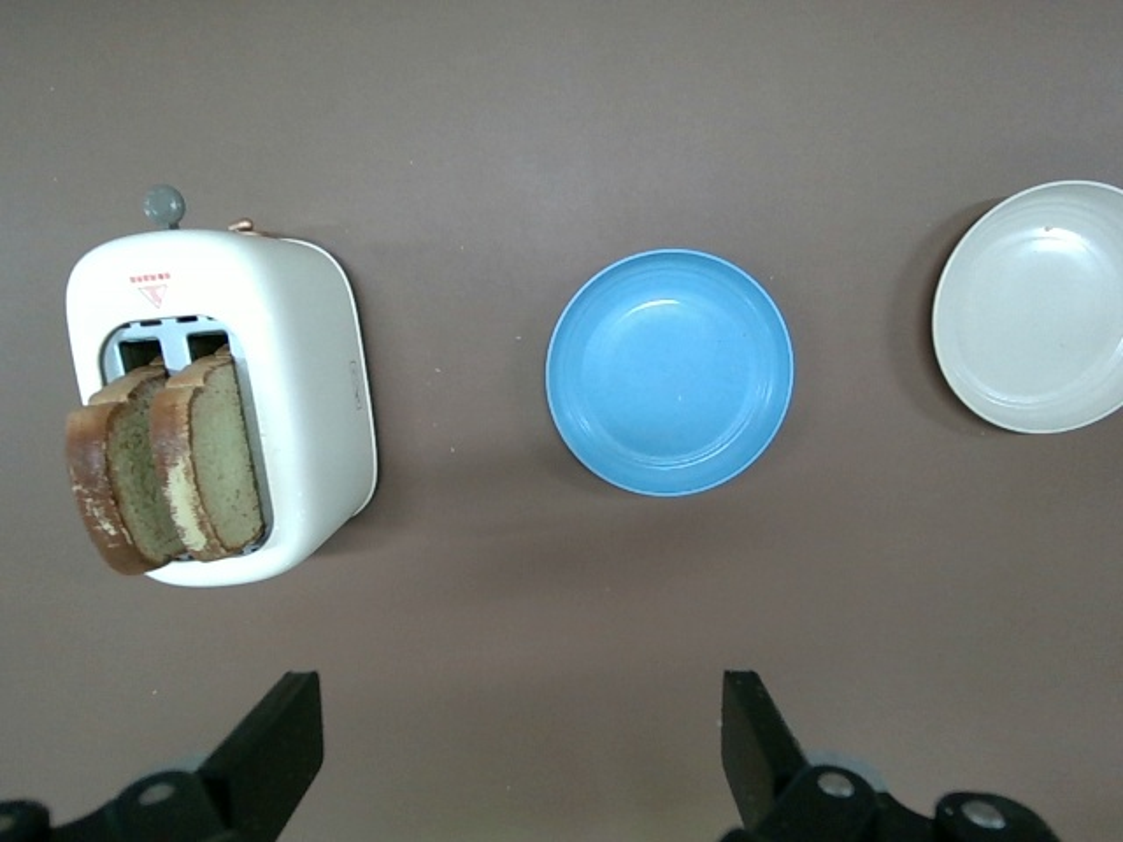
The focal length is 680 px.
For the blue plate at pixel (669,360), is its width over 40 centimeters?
no
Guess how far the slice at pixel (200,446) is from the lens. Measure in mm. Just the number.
364
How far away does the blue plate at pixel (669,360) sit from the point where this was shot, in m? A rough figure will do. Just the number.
0.56
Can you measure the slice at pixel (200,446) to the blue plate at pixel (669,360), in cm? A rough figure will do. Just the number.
35
